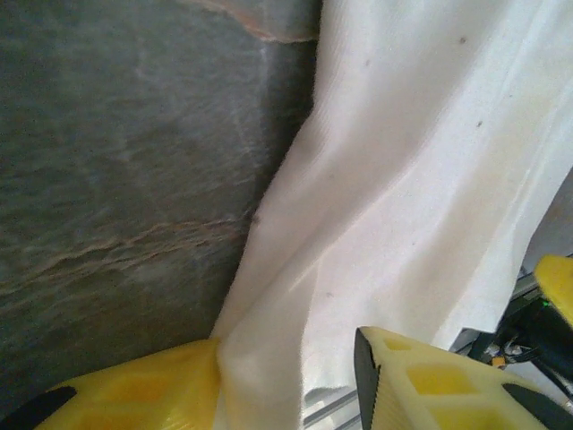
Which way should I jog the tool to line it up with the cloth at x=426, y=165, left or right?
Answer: Right
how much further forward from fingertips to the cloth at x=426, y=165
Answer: 3.5 cm
